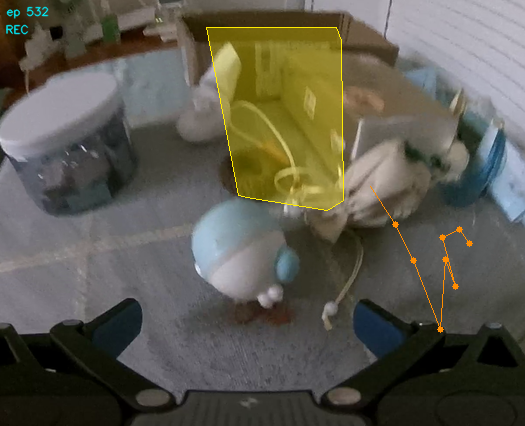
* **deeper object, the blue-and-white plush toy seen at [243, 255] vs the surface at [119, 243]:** the surface at [119, 243]
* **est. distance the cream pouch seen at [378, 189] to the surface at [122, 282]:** 5.9 inches
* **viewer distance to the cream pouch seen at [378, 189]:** 6.4 inches
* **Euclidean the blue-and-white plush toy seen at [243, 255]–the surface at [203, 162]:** 5.0 inches
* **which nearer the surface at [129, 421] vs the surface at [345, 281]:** the surface at [129, 421]
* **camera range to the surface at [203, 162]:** 9.8 inches
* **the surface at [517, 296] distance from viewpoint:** 6.6 inches
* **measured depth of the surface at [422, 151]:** 8.5 inches
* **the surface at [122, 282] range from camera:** 6.8 inches
